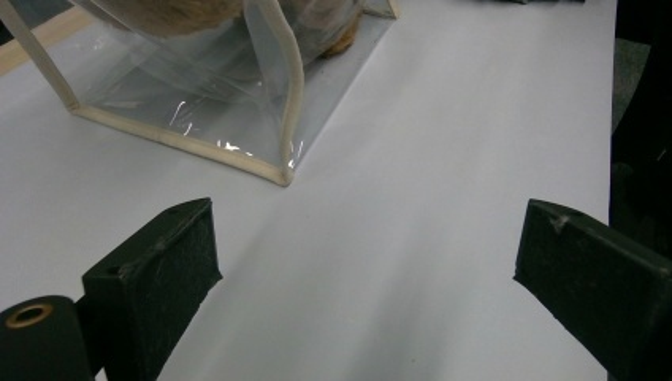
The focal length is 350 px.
Query: Distance of pixel (604, 234) from the lens?
a) 0.066 m b) 0.031 m
Result: a)
Query: Depth of pixel (184, 253) from the viewer?
a) 0.019 m b) 0.161 m c) 0.079 m d) 0.038 m
Result: c)
Query: what is distance of pixel (81, 46) to the camera
a) 0.587 m b) 0.341 m c) 1.011 m
Result: b)
Query: Not the pixel distance, the real one: how far is pixel (393, 124) from pixel (604, 234)?
a) 0.128 m b) 0.074 m c) 0.380 m d) 0.221 m
Result: d)
Query: I need to know which is nearer the camera, pixel (596, 181) or pixel (442, 64).
a) pixel (442, 64) b) pixel (596, 181)
Result: b)
Query: In this image, which is closer: pixel (393, 124) or pixel (224, 272)?
a) pixel (393, 124) b) pixel (224, 272)
Result: b)
Query: What is the distance between pixel (224, 272) and pixel (81, 46), measured point to point?
a) 0.206 m b) 0.141 m c) 0.438 m d) 0.300 m
Result: d)
Query: Give me the direct distance from pixel (596, 181) to pixel (184, 253).
a) 1.196 m b) 0.276 m c) 0.575 m d) 2.488 m
Result: b)
